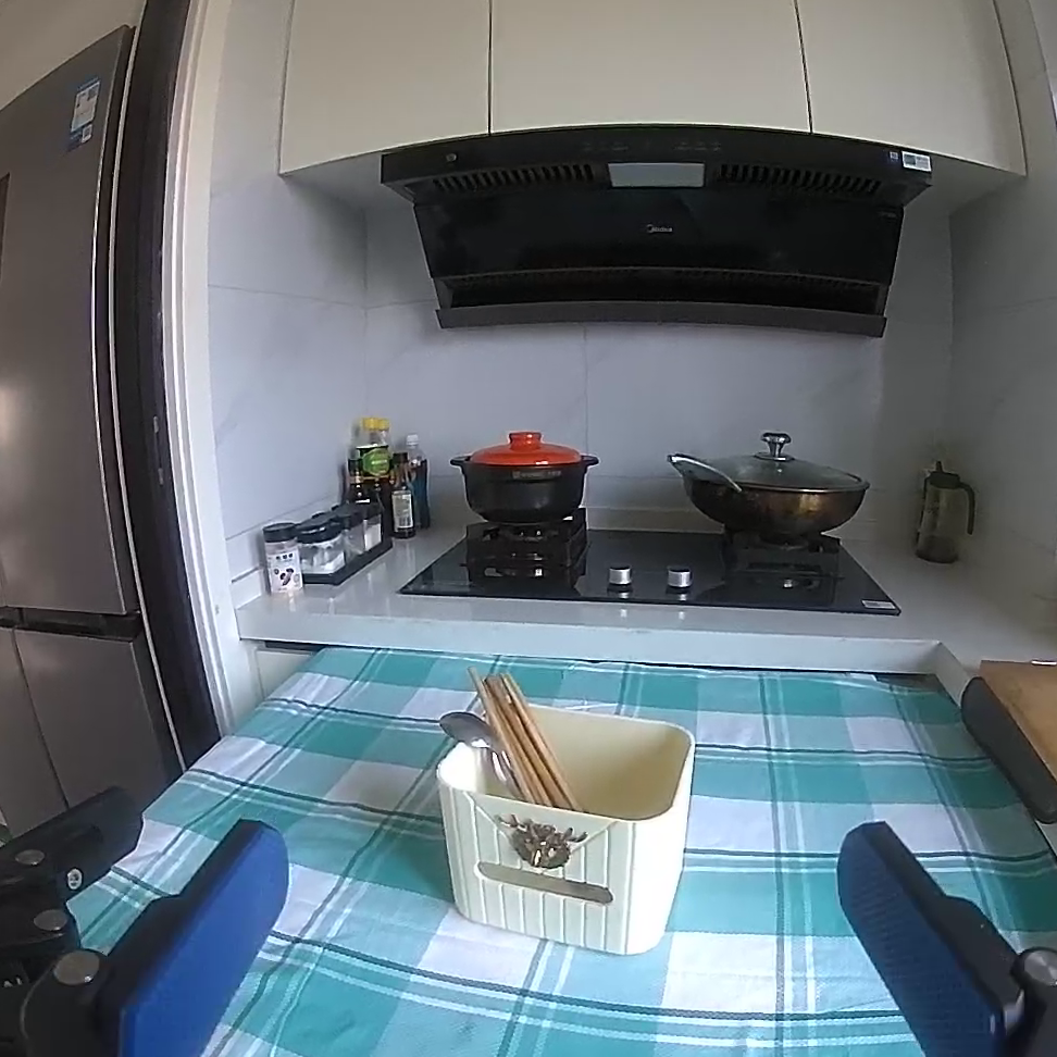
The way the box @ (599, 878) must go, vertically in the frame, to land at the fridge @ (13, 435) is up.
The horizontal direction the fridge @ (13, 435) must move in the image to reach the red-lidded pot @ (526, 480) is right.
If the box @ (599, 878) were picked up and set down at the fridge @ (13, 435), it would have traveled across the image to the left.
